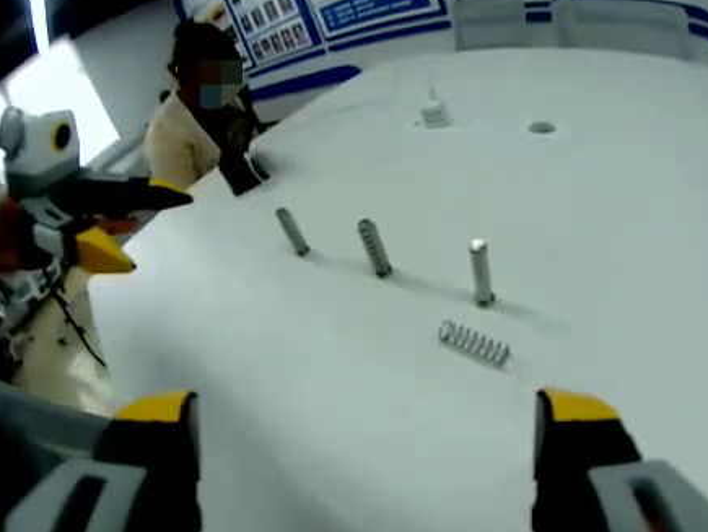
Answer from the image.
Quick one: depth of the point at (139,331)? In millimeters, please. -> From where the picture was taken, the point at (139,331) is about 377 millimeters away.
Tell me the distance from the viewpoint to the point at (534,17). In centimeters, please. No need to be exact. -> The range from the camera to the point at (534,17) is 137 centimeters.
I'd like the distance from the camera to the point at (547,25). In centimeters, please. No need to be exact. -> The depth of the point at (547,25) is 136 centimeters.
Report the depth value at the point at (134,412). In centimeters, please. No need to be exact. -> The point at (134,412) has a depth from the camera of 9 centimeters.
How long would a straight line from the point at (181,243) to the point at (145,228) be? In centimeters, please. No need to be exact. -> Going straight from the point at (181,243) to the point at (145,228) covers 22 centimeters.
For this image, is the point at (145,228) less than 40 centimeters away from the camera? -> no
